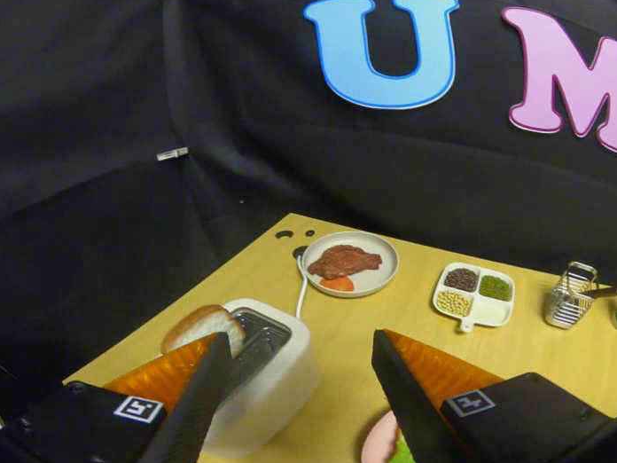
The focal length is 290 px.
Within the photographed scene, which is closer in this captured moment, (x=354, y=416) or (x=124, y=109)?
(x=354, y=416)

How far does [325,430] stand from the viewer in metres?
0.30

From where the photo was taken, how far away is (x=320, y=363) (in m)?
0.41

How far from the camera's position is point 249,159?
0.87m

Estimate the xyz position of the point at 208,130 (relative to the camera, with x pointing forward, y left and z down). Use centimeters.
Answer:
(84.8, 32.2, -37.0)

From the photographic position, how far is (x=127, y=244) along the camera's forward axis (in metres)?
0.77

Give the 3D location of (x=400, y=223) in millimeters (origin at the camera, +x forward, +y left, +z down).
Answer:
(725, -237, -21)

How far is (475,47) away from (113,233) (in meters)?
1.06

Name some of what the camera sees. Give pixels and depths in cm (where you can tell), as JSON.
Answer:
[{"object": "silver wire basket", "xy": [569, 297]}, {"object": "white four-part dish", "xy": [473, 296], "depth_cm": 47.2}, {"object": "pink plate", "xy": [378, 450]}, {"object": "pale wood-coloured bench", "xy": [527, 352], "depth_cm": 34.9}, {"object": "orange slice", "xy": [337, 283], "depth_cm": 56.4}, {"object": "white toaster", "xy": [269, 388], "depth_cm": 23.5}]

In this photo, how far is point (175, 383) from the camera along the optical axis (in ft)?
0.29

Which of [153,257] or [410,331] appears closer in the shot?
[410,331]

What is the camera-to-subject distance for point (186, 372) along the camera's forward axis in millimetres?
100

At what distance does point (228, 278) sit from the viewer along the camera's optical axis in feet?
2.03

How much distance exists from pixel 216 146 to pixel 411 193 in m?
0.62

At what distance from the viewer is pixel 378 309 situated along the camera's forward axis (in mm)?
508

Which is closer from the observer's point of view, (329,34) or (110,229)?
(329,34)

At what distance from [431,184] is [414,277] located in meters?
0.25

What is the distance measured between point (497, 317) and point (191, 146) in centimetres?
100.0
